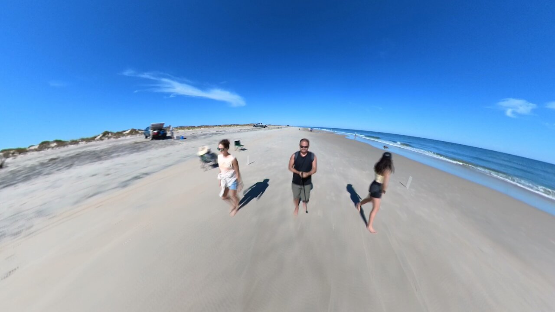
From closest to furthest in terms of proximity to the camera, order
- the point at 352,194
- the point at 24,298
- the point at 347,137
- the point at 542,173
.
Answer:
the point at 24,298
the point at 352,194
the point at 542,173
the point at 347,137

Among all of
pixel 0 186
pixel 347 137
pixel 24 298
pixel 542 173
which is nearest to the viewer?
pixel 24 298

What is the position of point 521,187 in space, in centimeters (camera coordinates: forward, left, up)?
(980, -1545, -199)

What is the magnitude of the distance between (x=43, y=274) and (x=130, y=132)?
42.5 metres

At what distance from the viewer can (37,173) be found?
9.03m

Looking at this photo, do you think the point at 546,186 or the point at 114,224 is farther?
the point at 546,186

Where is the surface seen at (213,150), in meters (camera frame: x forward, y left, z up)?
(14.67, 6.11, 0.56)

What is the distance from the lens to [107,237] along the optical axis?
11.7ft

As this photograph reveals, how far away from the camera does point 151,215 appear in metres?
4.41

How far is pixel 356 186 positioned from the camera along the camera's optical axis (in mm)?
6875

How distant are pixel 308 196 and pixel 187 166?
25.9 feet

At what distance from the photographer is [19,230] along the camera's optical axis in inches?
155

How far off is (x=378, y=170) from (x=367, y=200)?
3.34 feet

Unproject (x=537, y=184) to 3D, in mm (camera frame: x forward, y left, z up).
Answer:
(11609, -19542, -2164)

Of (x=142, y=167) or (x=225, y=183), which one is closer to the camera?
(x=225, y=183)

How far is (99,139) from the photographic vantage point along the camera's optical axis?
26.5m

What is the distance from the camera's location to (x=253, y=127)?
79.9m

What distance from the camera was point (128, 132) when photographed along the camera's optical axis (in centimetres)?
3369

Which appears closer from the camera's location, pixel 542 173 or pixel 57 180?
pixel 57 180

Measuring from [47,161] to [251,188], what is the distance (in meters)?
17.6

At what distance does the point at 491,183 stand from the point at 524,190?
1323 millimetres

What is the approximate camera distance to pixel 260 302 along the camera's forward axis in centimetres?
236

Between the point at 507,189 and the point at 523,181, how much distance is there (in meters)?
6.13
